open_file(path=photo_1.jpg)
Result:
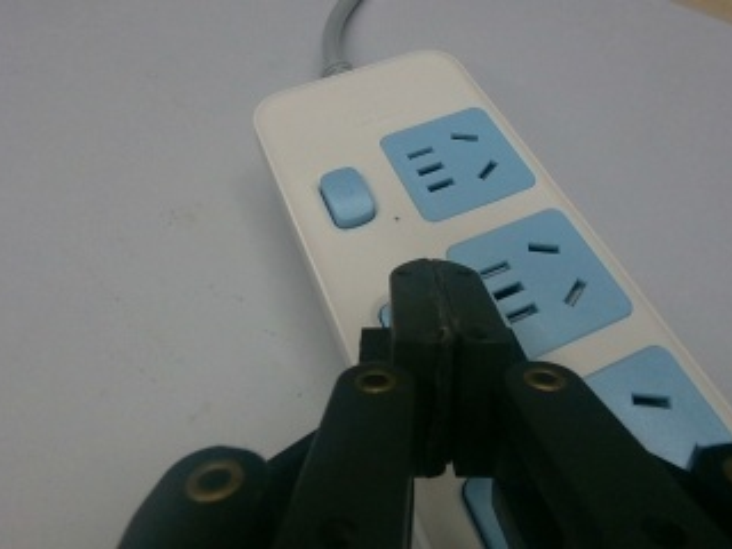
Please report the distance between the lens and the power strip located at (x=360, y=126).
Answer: 14.6 centimetres
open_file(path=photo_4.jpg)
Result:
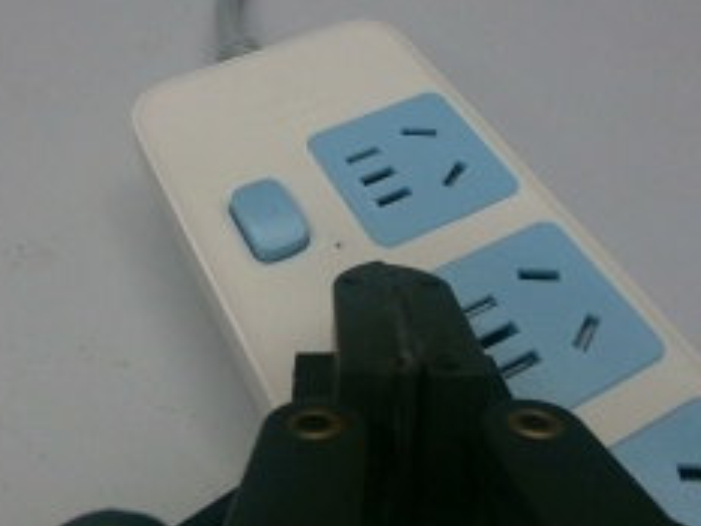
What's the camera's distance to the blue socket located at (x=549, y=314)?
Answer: 11.7 centimetres
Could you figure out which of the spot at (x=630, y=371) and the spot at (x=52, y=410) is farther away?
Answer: the spot at (x=52, y=410)
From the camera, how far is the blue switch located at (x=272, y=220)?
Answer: 12.5 centimetres
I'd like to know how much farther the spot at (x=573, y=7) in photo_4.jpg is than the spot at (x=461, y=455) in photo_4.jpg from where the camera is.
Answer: 14.6 centimetres
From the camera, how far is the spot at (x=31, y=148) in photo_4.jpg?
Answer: 17.7 centimetres
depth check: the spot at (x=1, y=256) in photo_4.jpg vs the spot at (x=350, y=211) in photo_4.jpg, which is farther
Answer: the spot at (x=1, y=256) in photo_4.jpg
